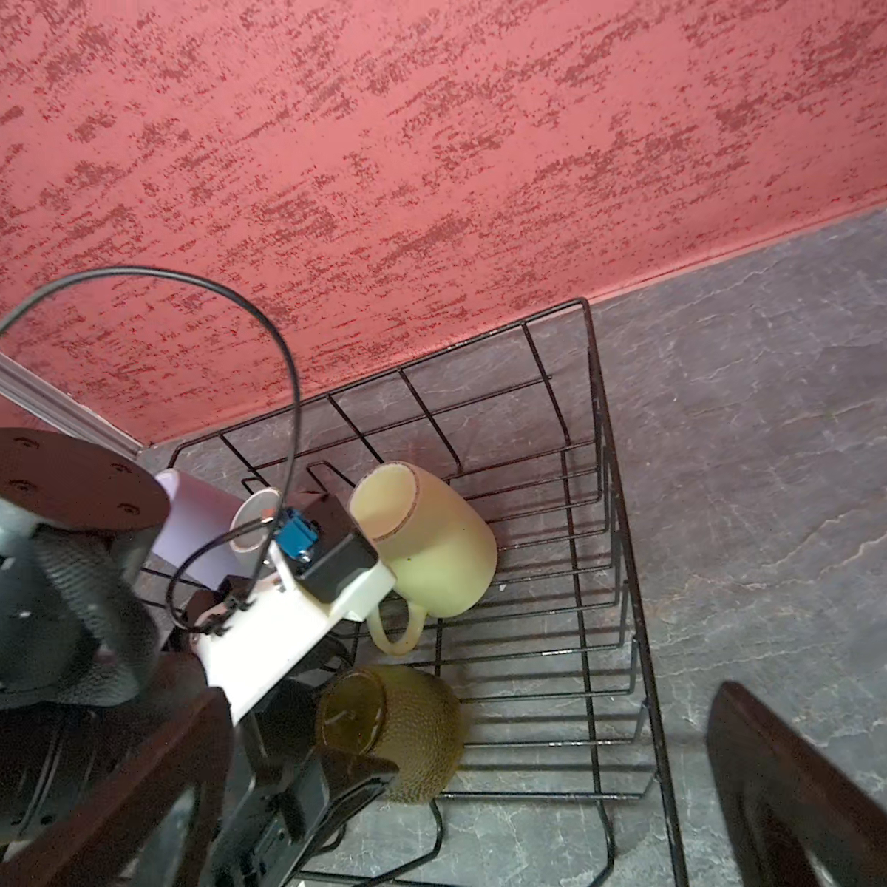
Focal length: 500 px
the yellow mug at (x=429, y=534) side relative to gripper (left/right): Left
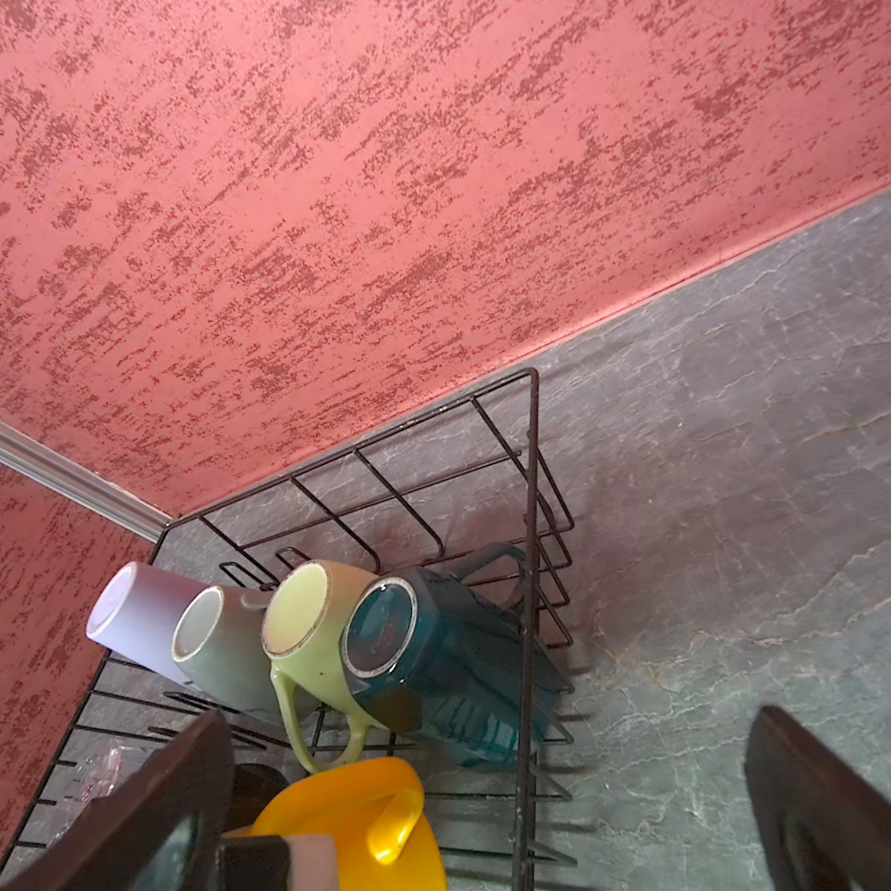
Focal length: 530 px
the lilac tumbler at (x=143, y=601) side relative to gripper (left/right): Left
